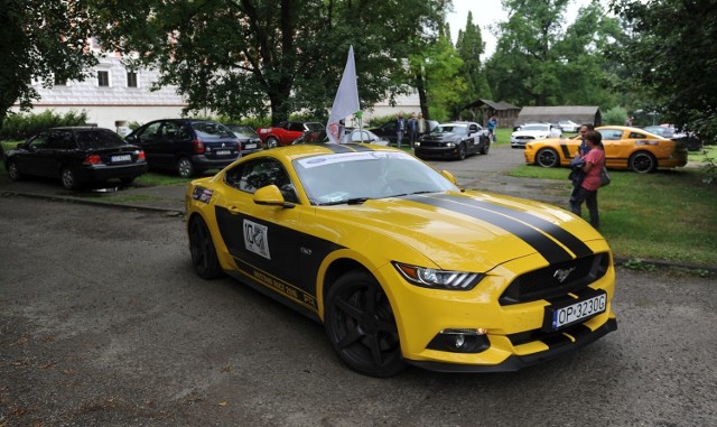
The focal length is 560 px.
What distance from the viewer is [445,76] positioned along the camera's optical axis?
39.3 meters

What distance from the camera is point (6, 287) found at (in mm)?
6047

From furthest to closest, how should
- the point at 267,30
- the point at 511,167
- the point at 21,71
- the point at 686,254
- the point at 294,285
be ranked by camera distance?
the point at 267,30
the point at 511,167
the point at 21,71
the point at 686,254
the point at 294,285

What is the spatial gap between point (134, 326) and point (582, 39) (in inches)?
2726

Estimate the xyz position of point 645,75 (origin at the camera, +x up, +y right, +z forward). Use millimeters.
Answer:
(3258, 6794, 13242)

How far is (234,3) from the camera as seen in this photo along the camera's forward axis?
22.6 m

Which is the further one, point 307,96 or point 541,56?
point 541,56

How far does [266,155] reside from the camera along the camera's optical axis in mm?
5359

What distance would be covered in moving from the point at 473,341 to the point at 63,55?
13.7m

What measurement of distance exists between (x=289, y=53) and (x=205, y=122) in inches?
281

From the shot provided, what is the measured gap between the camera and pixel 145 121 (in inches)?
1617

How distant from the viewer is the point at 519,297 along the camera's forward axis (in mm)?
3369

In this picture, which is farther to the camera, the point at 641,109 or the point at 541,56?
the point at 541,56

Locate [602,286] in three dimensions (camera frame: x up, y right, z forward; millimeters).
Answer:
(-498, 1665, 3828)

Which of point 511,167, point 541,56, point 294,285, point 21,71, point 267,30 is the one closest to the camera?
point 294,285

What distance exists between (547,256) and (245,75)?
2068 centimetres

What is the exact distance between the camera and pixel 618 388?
3.55 meters

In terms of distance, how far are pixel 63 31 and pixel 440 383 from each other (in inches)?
564

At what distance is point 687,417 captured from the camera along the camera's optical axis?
319 centimetres

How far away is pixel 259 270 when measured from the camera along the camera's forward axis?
5.01m

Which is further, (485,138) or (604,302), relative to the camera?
(485,138)

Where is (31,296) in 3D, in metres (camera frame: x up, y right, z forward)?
(-0.85, -3.33, 5.72)

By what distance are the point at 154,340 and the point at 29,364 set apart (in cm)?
87
